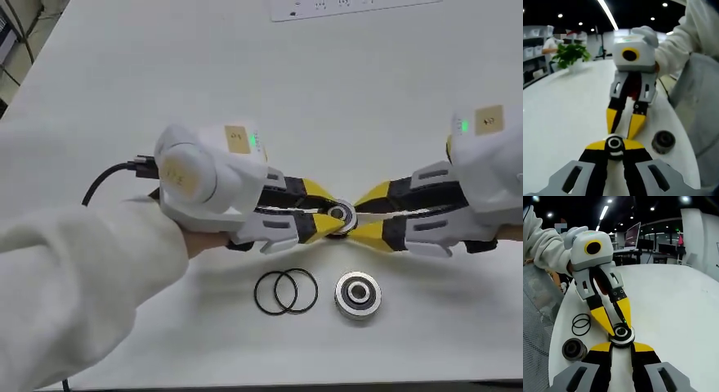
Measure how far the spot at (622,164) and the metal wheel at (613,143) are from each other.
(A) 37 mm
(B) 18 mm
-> (A)
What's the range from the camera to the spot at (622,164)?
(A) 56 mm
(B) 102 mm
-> (B)
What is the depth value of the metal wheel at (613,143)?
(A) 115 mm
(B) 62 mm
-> (A)
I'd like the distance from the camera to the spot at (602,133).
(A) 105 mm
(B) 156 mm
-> (B)
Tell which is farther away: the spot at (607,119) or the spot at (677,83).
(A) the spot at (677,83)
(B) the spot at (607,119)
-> (A)
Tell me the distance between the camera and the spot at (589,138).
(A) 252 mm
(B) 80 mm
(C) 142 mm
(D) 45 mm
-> (C)
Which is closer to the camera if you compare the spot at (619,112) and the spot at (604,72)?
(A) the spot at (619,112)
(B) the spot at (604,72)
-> (A)
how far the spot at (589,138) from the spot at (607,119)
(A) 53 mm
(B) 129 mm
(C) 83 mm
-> (A)
